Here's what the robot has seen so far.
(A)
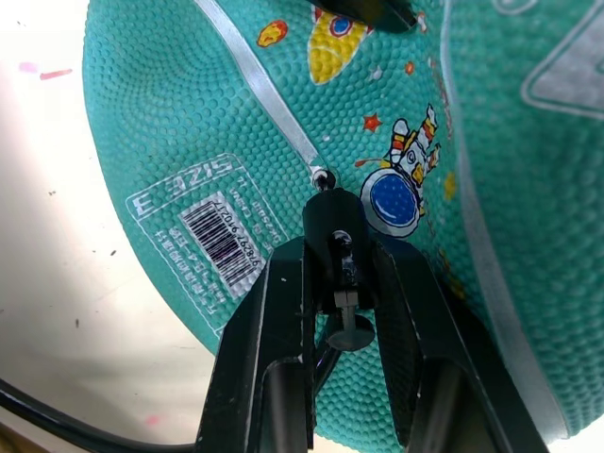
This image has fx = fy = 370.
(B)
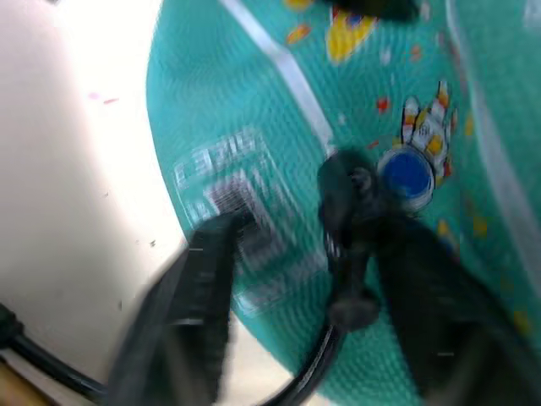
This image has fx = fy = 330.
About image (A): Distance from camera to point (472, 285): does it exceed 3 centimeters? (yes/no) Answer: Yes
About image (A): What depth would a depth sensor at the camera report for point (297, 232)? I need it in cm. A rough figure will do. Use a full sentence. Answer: In camera coordinates, point (297, 232) has a depth of 11 centimeters.
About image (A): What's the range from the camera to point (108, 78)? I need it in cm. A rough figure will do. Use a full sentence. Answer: The camera sees point (108, 78) at a depth of 10 centimeters.
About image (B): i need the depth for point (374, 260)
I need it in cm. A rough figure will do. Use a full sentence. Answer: Point (374, 260) appears at a camera distance of 9 centimeters.
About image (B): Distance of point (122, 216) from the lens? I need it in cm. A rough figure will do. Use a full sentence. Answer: Along the camera's viewing axis, point (122, 216) is 18 centimeters out.
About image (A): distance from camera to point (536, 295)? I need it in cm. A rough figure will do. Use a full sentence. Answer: Point (536, 295) is at a depth of 6 centimeters.
